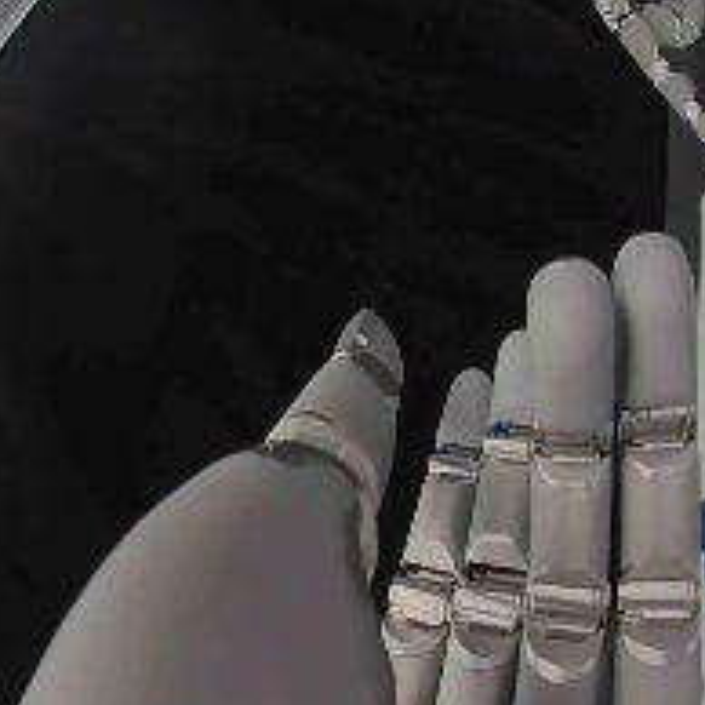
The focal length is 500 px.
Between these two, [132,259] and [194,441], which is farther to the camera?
[132,259]

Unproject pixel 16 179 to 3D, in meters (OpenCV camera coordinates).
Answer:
(-0.650, -0.306, 0.848)

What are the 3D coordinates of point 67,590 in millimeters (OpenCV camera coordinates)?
(-363, 227, 532)

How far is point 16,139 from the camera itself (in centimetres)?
90.3

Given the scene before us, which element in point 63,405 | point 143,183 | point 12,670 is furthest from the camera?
point 143,183

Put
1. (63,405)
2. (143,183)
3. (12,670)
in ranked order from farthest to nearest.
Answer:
(143,183)
(63,405)
(12,670)

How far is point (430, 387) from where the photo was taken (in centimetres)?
62.9

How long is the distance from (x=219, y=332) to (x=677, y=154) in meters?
0.561

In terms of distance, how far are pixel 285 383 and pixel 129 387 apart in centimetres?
21.9

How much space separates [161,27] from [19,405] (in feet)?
2.390

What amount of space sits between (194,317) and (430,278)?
0.326 metres

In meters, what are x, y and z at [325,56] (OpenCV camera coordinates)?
(-0.046, -0.443, 0.888)

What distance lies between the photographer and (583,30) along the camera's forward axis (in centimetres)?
91.0

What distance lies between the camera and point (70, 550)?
21.72 inches

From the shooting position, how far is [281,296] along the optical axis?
0.684m

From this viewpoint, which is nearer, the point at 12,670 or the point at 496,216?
the point at 12,670

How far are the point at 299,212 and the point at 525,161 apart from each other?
35.6cm

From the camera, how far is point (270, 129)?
0.817 meters

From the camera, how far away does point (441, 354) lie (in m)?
0.639

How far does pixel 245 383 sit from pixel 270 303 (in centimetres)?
10.0

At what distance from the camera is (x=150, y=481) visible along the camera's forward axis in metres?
0.586

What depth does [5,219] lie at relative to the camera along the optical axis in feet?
2.644

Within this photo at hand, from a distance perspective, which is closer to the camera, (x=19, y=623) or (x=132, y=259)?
(x=19, y=623)
